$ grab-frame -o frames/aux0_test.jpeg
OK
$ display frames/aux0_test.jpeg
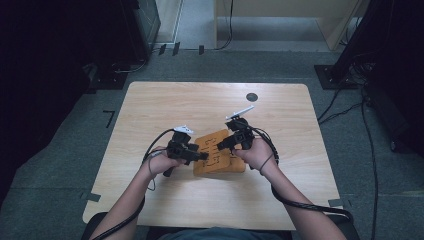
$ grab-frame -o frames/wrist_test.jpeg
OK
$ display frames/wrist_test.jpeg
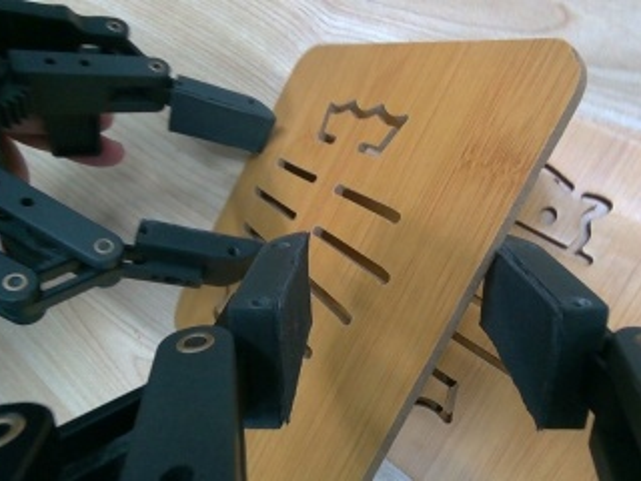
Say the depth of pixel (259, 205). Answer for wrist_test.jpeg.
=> 18.0 centimeters
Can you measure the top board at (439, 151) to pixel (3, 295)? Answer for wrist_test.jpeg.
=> 11.4 centimeters
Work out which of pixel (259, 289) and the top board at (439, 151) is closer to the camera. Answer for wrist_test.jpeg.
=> pixel (259, 289)
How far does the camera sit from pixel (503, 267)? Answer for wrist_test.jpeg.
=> 8.3 centimeters
